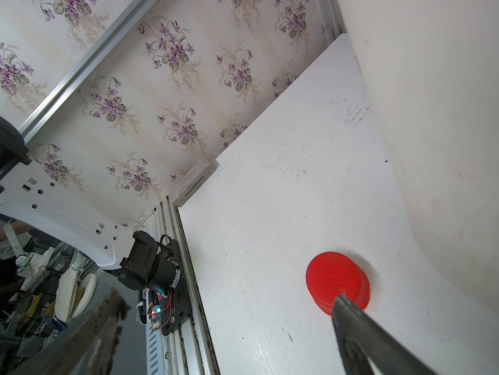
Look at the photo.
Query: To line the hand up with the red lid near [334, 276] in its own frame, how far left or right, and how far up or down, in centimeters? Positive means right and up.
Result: (13.6, -12.1)
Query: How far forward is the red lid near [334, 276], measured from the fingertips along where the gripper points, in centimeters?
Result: 12.5
